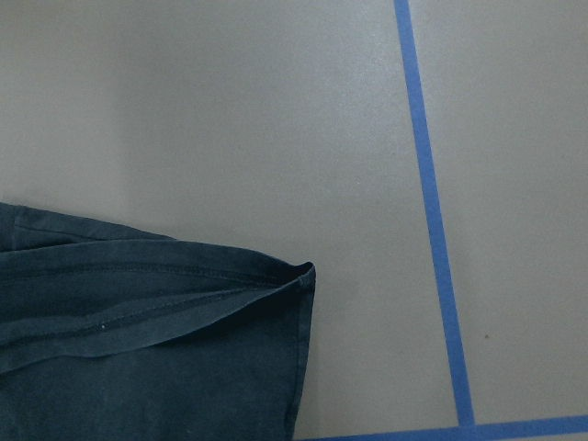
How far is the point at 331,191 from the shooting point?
11.61 inches

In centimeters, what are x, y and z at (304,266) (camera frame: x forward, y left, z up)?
(28.3, -0.6, -3.2)

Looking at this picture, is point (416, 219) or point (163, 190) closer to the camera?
point (416, 219)

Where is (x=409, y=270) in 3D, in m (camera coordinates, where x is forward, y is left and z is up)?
(0.281, -0.075, -0.034)

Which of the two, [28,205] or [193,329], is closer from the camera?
[193,329]

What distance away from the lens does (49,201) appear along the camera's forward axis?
31.7 cm

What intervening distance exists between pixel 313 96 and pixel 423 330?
17.8 centimetres

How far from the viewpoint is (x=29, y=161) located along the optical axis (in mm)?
323

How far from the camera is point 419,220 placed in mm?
285

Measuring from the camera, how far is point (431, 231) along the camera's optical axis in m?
0.283

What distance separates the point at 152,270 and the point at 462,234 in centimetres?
21.0

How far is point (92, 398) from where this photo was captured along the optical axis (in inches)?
11.01

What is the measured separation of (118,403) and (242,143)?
0.193 m

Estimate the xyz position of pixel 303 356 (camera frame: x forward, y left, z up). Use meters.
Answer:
(0.278, -0.006, -0.090)

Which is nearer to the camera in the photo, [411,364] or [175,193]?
[411,364]

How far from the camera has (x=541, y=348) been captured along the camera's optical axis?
0.869ft

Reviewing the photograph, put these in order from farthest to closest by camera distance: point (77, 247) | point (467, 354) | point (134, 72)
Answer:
point (134, 72)
point (77, 247)
point (467, 354)

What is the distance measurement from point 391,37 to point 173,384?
28.3 cm

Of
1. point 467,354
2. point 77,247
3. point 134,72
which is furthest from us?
point 134,72

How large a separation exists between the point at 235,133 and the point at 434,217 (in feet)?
0.497

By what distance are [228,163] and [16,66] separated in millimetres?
195

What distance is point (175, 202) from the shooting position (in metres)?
0.306

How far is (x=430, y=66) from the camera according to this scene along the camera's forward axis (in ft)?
0.990
